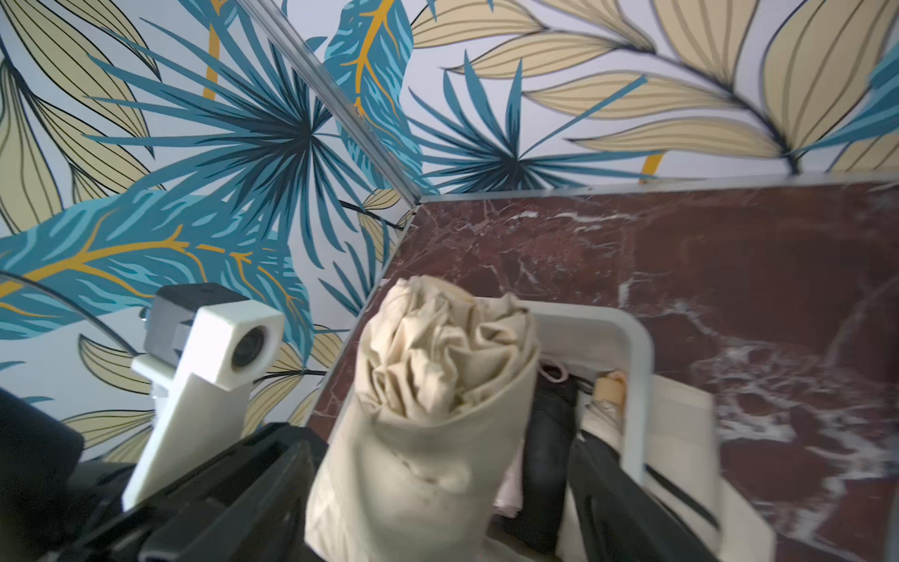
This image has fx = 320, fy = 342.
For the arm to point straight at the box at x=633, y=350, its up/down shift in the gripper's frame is 6.4 centimeters down.
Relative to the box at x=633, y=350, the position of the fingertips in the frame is lower.
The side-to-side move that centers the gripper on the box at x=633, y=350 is 14.3 centimeters to the right.
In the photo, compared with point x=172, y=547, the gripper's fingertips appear higher.
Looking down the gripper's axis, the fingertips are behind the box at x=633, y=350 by 12.8 centimeters.
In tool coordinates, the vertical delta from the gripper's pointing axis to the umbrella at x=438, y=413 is 1.6 centimeters up.
